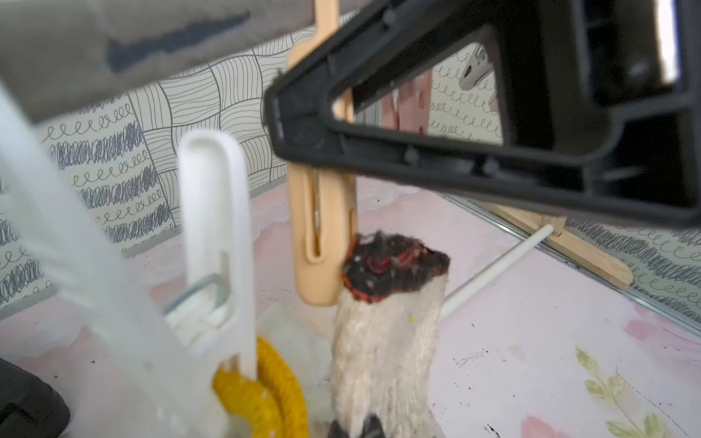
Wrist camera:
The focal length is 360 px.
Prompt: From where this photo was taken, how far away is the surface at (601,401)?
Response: Depth: 32.6 centimetres.

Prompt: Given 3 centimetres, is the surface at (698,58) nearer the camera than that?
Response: nope

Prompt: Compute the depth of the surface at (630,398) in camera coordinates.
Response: 32.8 centimetres.

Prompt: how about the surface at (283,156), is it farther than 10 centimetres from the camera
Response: nope

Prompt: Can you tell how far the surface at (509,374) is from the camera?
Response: 34.6 centimetres, roughly.

